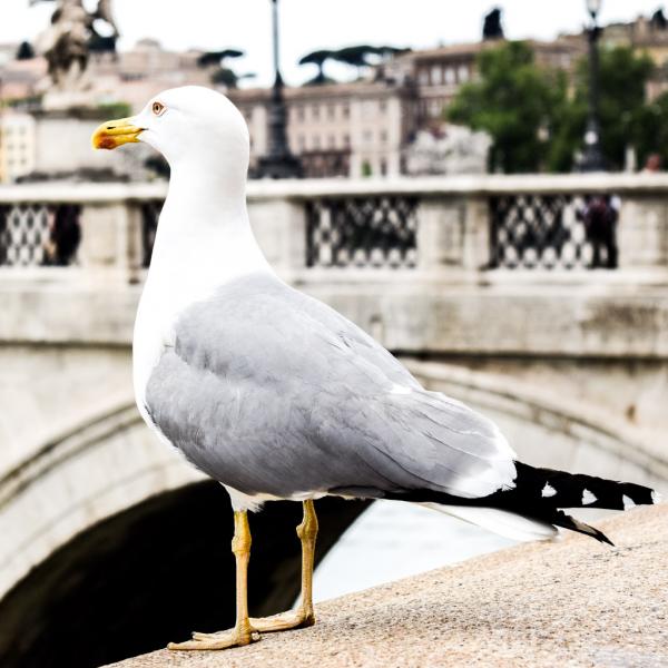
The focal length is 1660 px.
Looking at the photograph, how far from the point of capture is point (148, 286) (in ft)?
14.0

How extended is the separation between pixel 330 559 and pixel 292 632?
20.3 m

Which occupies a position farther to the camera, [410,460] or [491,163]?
[491,163]

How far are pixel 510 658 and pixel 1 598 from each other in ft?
27.7

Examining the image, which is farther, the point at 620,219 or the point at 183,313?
the point at 620,219

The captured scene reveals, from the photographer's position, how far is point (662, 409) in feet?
30.8

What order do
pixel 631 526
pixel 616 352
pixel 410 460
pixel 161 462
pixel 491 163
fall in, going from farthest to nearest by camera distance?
pixel 491 163
pixel 161 462
pixel 616 352
pixel 631 526
pixel 410 460

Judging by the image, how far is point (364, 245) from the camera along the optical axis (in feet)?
34.0

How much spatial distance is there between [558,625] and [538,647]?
0.91 ft

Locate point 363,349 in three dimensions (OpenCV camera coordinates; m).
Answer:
(0.07, 0.04, 4.01)

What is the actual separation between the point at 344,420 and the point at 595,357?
578cm

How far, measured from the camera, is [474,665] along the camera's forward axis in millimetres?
3822

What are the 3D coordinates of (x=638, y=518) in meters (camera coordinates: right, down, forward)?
(1.15, 0.70, 6.30)

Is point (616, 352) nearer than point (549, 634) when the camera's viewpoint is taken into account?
No

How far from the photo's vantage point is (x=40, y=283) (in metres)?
11.0

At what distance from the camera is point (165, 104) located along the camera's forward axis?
4199 millimetres

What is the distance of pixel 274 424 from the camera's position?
3881 millimetres

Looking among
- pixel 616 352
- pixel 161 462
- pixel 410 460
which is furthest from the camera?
pixel 161 462

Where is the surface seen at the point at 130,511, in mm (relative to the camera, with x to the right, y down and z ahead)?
(-1389, 1214, 11367)

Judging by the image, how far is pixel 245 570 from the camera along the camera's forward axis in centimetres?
420

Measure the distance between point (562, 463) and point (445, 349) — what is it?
954 millimetres

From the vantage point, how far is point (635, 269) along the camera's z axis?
30.6ft

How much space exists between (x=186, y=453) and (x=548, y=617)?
1049 mm
